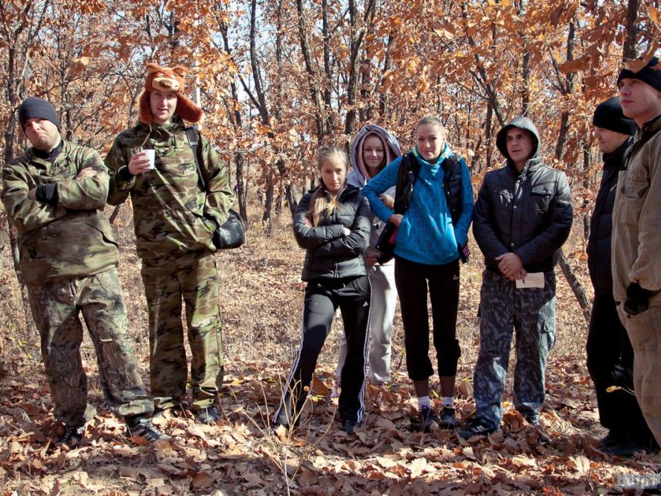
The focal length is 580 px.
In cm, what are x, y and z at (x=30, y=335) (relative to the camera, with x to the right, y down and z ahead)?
(-345, 101, 670)

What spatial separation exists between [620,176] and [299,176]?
7.93 meters

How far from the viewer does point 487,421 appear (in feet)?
13.9

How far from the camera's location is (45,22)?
7228 millimetres

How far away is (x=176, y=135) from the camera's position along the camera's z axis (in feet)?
14.4

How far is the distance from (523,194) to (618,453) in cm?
192

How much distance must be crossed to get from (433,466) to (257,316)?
587 cm

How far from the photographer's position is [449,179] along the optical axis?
14.4 ft

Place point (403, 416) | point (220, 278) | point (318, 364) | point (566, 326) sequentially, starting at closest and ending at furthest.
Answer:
point (403, 416) < point (318, 364) < point (566, 326) < point (220, 278)

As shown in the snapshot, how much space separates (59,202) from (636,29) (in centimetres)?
398

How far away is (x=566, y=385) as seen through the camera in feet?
19.2

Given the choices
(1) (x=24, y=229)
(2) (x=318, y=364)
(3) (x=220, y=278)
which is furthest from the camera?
(3) (x=220, y=278)

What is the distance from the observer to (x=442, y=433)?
429 centimetres

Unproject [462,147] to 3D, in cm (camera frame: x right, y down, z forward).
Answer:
(197, -149, 852)

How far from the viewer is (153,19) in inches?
548

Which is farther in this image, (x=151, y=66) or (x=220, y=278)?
(x=220, y=278)

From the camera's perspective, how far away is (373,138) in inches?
201

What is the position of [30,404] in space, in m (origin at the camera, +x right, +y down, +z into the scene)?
(-2.48, 1.29, 4.81)

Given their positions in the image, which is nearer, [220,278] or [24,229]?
[24,229]

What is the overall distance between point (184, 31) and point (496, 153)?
21.1ft

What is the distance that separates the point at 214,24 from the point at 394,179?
5122 mm

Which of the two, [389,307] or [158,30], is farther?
[158,30]

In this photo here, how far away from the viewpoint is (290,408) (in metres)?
4.39
